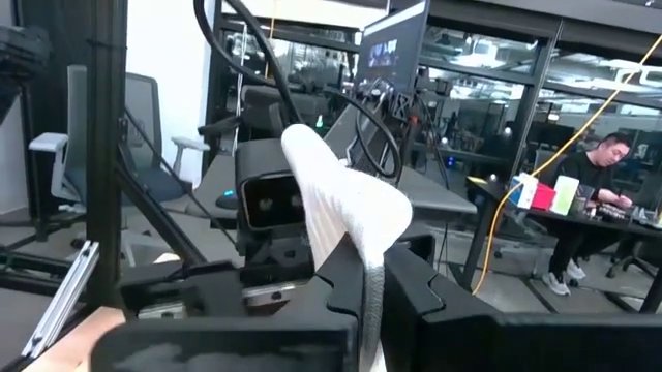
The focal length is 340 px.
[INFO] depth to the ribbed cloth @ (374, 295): 8 cm
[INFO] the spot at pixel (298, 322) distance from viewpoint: 4 cm
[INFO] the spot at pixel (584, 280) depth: 301 cm
